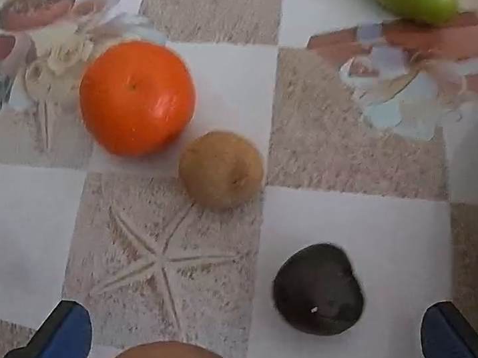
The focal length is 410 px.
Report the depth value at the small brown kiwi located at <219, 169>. 12.4 cm.
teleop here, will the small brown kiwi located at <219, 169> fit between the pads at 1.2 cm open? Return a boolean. False
